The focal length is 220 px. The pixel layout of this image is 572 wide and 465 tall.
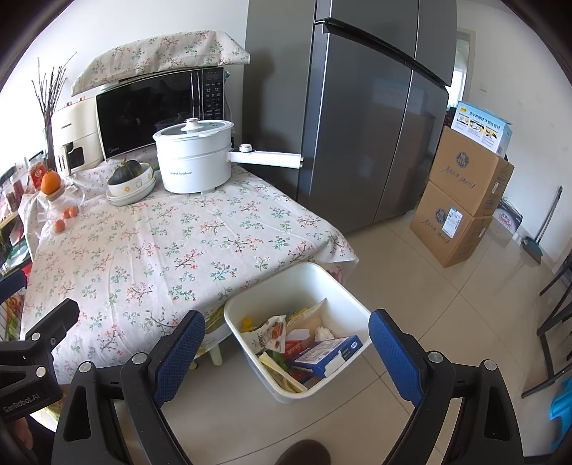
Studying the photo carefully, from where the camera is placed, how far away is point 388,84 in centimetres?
51.5

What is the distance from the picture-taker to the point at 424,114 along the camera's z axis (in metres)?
0.689

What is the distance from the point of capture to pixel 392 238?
1004 mm

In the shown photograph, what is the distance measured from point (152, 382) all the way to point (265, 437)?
530 mm

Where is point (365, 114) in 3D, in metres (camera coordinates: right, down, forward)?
(0.244, -0.430, 0.564)

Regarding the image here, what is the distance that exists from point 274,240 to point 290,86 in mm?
509

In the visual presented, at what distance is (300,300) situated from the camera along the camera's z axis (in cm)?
52.3

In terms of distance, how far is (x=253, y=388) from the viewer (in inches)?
19.28

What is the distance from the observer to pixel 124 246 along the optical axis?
1.309 feet

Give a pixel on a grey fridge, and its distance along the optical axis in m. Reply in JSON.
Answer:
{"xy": [375, 118], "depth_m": 0.594}

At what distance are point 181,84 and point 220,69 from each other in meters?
0.139

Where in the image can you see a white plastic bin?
(247, 343)

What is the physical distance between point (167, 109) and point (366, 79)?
25.21 inches

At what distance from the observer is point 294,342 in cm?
43.9

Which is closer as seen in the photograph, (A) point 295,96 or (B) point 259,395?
(B) point 259,395

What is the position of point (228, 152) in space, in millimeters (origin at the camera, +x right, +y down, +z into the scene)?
(-163, -274, 549)

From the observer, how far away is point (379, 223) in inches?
42.52

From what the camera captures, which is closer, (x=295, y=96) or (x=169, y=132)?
(x=169, y=132)

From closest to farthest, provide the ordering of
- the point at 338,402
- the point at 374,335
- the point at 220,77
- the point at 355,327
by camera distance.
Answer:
the point at 374,335 → the point at 355,327 → the point at 338,402 → the point at 220,77
